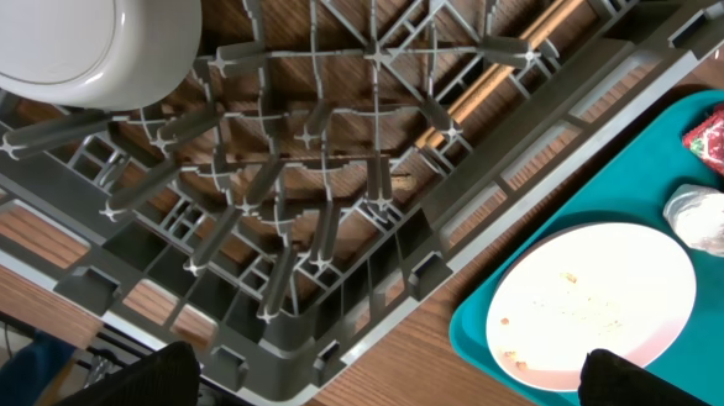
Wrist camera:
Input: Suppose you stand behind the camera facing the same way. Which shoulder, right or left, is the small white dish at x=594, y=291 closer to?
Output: right
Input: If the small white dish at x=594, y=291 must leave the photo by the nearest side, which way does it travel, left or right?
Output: right
